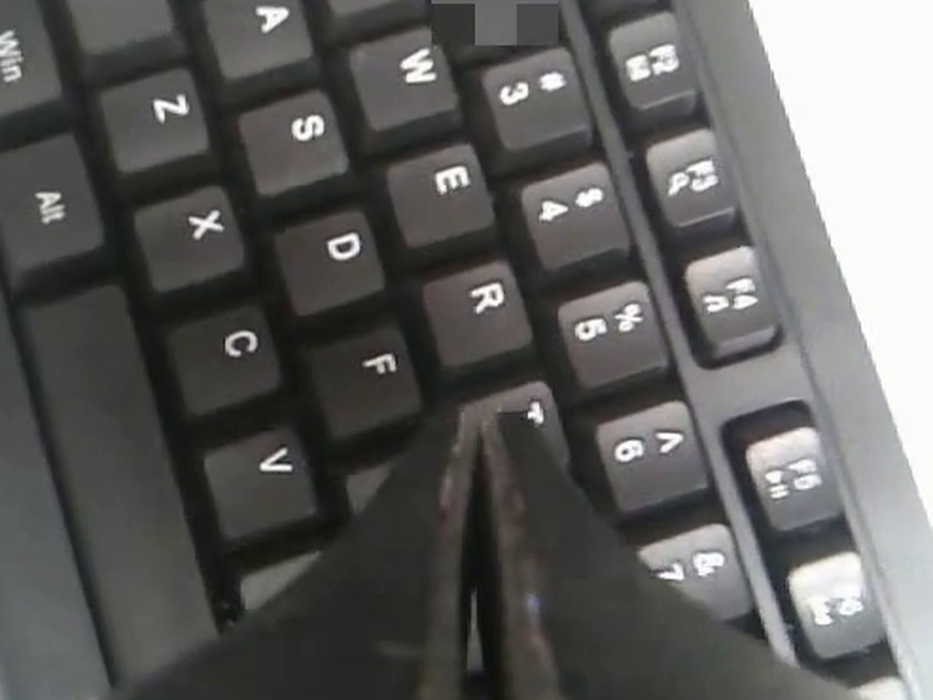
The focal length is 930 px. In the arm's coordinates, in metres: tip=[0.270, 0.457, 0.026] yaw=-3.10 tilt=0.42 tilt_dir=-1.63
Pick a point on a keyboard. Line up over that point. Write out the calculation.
Keyboard: pixel (233, 203)
Where the gripper would land: (467, 500)
Gap right in the image ≈ -0.036 m
Gap up in the image ≈ 0.045 m
Image right, in the arm's axes = (cos(yaw), sin(yaw)) = (cos(-3.10), sin(-3.10)) = (-0.999, -0.042)
Image up, in the arm's axes = (-sin(yaw), cos(yaw)) = (0.042, -0.999)
Move = gap right × image right + gap up × image up = -0.036 × (-0.999, -0.042) + 0.045 × (0.042, -0.999) = (0.038, -0.043) m
Goal = tip + move = (0.270, 0.457) + (0.038, -0.043) = (0.308, 0.414) m
Distance to move = √(0.038² + (-0.043)²) = 0.057 m
Lined up to begin with (within 0.02 m)? 0.057 ≥ 0.02, so no
